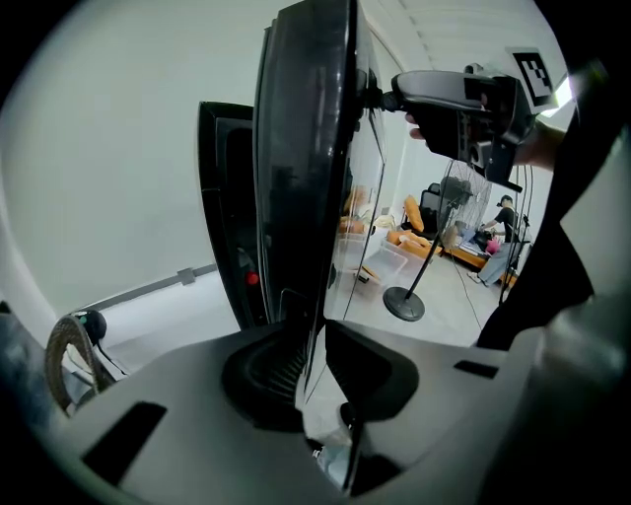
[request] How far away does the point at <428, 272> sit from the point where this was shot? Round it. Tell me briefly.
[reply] Looking through the camera, the point at <428, 272> is about 162 centimeters away.
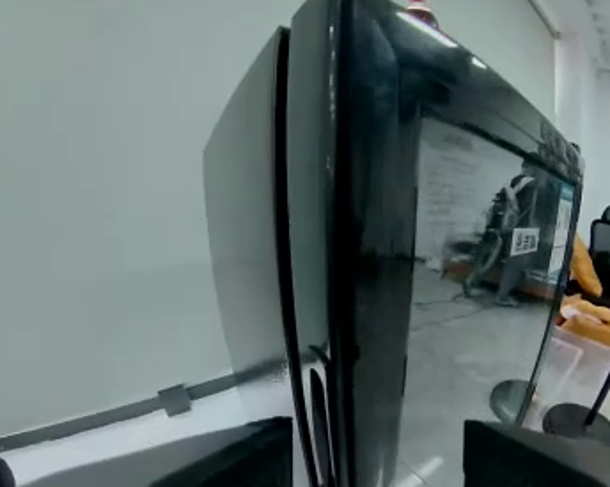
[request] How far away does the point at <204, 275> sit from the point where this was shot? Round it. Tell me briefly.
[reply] Looking through the camera, the point at <204, 275> is about 68 centimeters away.
